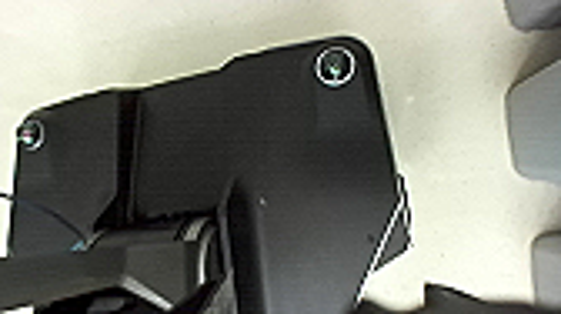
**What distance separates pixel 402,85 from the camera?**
around 65.6 cm

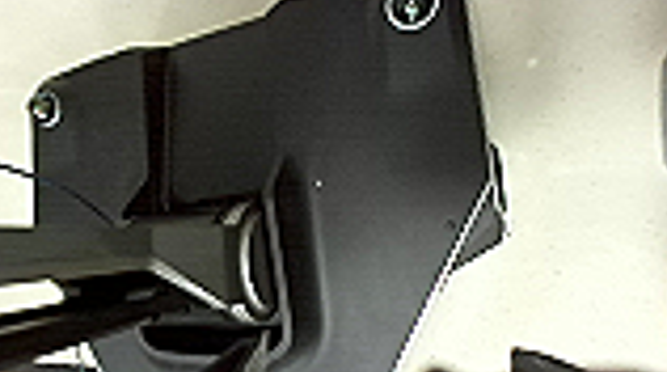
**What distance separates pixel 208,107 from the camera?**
around 52.7 cm

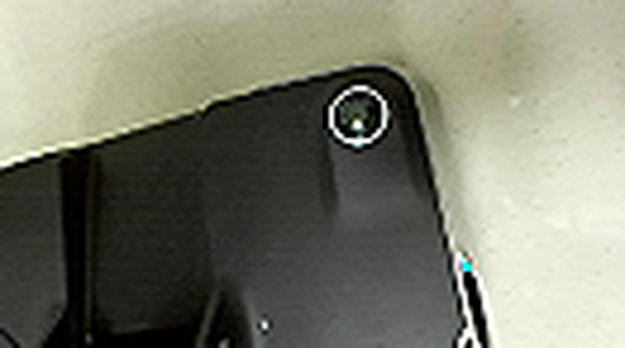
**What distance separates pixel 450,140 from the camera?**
around 62.9 cm

